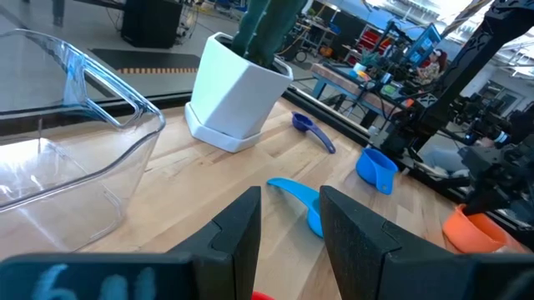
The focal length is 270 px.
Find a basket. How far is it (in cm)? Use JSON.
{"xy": [75, 151], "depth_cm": 28.9}
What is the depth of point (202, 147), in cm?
39.6
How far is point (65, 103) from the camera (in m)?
0.273
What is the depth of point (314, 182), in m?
0.449
